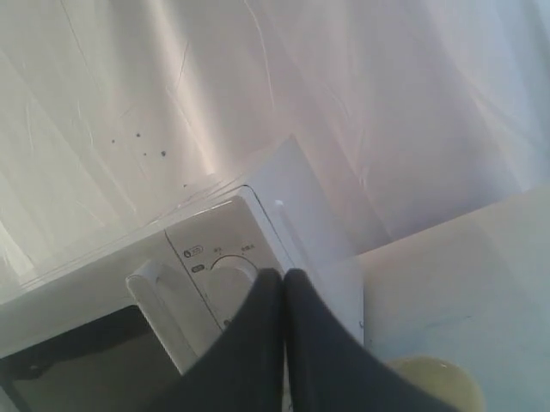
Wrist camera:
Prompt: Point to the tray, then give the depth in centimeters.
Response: no tray in view

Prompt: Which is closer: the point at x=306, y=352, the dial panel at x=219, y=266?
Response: the point at x=306, y=352

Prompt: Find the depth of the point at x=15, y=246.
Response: 96.4 cm

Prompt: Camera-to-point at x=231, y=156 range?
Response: 82.5 cm

